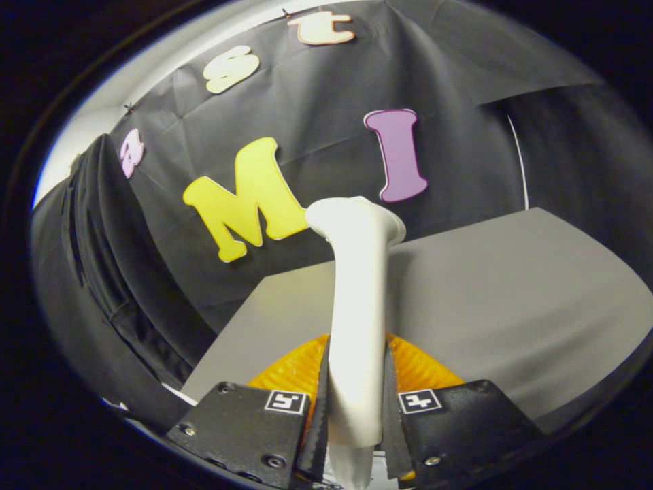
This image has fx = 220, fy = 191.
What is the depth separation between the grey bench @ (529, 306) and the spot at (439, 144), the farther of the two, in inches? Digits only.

13.6

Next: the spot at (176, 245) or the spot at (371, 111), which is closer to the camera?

spot at (371, 111)

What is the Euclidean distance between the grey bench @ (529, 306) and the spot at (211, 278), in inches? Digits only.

33.9

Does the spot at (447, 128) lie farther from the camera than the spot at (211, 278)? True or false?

false

